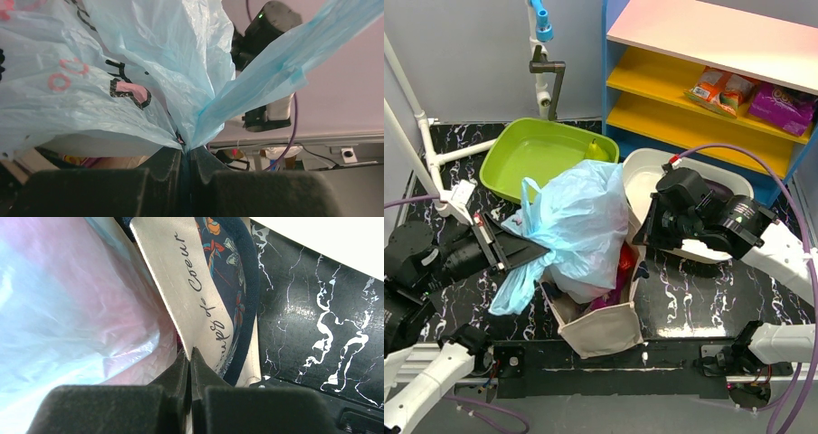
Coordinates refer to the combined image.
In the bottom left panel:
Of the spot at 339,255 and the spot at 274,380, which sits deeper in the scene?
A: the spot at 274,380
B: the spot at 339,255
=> A: the spot at 274,380
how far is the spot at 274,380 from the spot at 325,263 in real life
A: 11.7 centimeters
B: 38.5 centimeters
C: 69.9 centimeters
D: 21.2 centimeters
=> D: 21.2 centimeters
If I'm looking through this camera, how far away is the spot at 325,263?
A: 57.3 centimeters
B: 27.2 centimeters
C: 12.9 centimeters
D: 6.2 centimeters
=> B: 27.2 centimeters
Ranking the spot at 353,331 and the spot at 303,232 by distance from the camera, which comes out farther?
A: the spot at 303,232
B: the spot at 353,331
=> B: the spot at 353,331
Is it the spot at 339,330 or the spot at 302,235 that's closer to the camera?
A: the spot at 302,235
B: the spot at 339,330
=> A: the spot at 302,235
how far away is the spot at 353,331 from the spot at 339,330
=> 1.7 centimeters.
